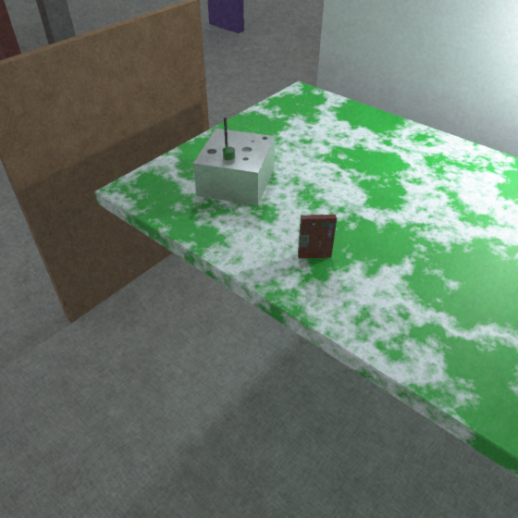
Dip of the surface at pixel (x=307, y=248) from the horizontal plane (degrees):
90
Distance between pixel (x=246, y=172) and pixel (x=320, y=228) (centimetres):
17
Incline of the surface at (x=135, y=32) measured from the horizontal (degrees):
90
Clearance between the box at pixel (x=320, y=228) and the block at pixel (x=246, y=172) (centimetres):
13
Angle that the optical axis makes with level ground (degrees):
44
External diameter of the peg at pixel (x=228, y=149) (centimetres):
2
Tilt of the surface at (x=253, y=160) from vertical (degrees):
90
